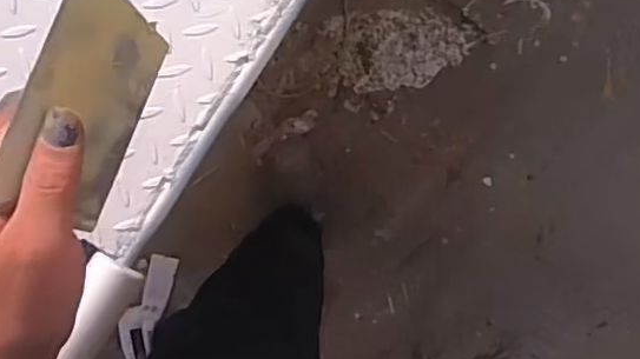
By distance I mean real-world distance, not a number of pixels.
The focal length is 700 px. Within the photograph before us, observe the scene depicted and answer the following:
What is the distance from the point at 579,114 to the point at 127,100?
4.246ft

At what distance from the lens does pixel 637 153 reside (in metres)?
1.483

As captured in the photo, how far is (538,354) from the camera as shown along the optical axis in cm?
151.8

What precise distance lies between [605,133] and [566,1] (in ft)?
0.957

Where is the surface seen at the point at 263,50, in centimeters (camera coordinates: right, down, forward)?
(-4.8, -11.1, 58.5)

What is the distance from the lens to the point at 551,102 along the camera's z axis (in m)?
1.489

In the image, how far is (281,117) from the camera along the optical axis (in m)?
1.477

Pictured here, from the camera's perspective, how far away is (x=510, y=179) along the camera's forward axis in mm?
1490

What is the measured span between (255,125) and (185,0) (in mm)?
906

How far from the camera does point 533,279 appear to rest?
1.508m

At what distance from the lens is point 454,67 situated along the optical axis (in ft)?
4.892

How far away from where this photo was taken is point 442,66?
4.897ft

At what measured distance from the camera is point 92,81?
0.355 meters

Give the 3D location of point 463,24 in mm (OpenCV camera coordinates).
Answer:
(310, -337, 1495)

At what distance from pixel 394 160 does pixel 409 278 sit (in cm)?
25.3

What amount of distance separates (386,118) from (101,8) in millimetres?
1175

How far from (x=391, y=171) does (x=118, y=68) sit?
1166mm

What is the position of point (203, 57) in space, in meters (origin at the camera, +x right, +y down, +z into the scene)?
(-0.098, -0.103, 0.575)
